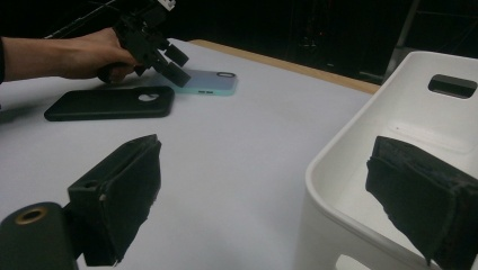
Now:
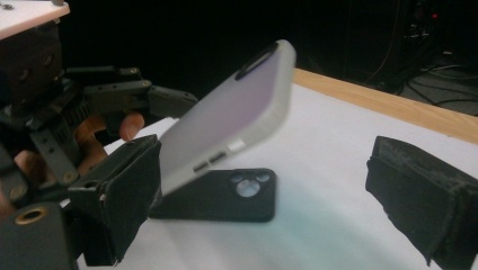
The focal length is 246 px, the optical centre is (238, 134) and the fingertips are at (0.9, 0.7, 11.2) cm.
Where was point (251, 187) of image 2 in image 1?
[151, 96]
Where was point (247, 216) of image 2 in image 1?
[145, 111]
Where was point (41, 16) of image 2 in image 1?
out of view
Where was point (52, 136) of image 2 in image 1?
out of view
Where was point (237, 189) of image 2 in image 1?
[138, 97]
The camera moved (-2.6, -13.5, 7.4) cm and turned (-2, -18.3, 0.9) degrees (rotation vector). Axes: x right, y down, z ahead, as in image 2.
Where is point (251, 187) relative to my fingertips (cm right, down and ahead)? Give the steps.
In image 1: (151, 96)
Lens distortion: small
Corrected for the turn = (151, 96) rotated by (2, 18.3, -0.9) degrees = (232, 90)
Parallax in y = 90 - 187 = -97 px
Pixels from centre = 90 - 134 = -44 px
Depth = (focal length * move down - pixels from centre * move ahead) / parallax = (246 * (-13.5) - (-44) * 7.4) / (-97) = (-3321 - (-325.6)) / (-97) = -2995.4 / (-97) = 30.9 cm
Right of the camera = (x - centre x) * depth / focal length = (251 - 238) * 30.9 / 246 = 1.6 cm
Down from the camera = (y - centre y) * depth / focal length = (187 - 134) * 30.9 / 246 = 6.7 cm
Offset = (right, down, depth) - fingertips = (1.6, 6.7, 30.9) - (0.9, 0.7, 11.2) = (0.7, 6.0, 19.7) cm
If I closed now, would that point be between the fingertips? no
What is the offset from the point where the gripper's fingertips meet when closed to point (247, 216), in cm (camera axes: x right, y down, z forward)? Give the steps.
In image 1: (145, 111)
Lens distortion: small
Corrected for the turn = (145, 111) rotated by (2, 18.3, -0.9) degrees = (227, 105)
Parallax in y = 105 - 216 = -111 px
Pixels from centre = 105 - 134 = -29 px
Depth = (focal length * move down - pixels from centre * move ahead) / parallax = (246 * (-13.5) - (-29) * 7.4) / (-111) = (-3321 - (-214.6)) / (-111) = -3106.4 / (-111) = 28.0 cm
Right of the camera = (x - centre x) * depth / focal length = (247 - 238) * 28.0 / 246 = 1.0 cm
Down from the camera = (y - centre y) * depth / focal length = (216 - 134) * 28.0 / 246 = 9.3 cm
Offset = (right, down, depth) - fingertips = (1.0, 9.3, 28.0) - (0.9, 0.7, 11.2) = (0.1, 8.6, 16.8) cm
If I closed now, would that point be between the fingertips? no
